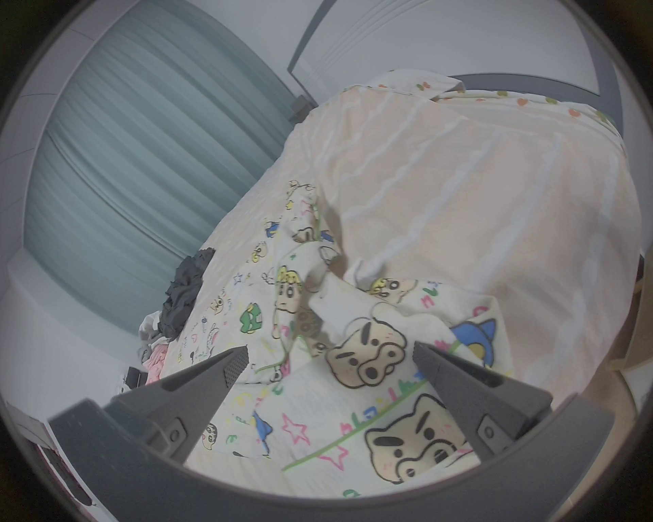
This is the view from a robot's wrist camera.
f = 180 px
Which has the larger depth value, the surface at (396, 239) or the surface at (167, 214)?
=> the surface at (167, 214)
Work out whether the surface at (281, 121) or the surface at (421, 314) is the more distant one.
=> the surface at (281, 121)
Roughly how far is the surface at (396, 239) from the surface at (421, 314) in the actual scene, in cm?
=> 9 centimetres
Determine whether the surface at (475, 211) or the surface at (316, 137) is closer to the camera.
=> the surface at (475, 211)
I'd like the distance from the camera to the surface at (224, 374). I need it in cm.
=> 6 centimetres
